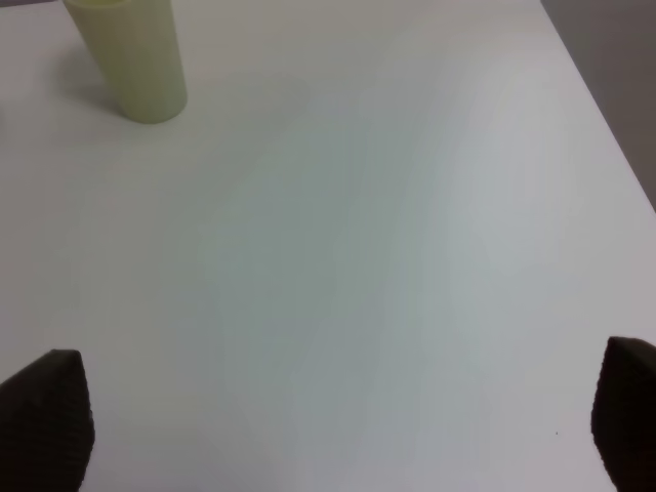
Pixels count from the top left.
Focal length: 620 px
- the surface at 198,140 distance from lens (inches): 19
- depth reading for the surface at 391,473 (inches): 13
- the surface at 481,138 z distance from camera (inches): 20
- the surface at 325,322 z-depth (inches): 15
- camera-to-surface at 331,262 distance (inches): 17
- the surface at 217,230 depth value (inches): 17
